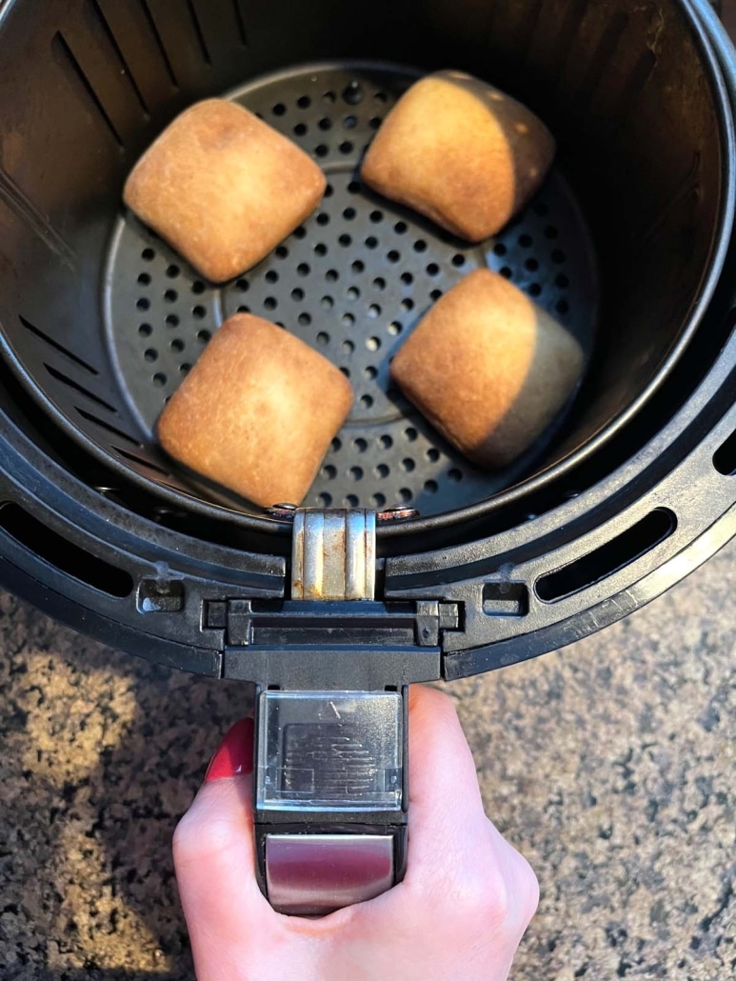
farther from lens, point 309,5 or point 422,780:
point 309,5
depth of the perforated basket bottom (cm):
42.6
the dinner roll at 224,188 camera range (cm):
40.4
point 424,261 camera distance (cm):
42.8
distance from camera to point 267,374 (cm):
39.0
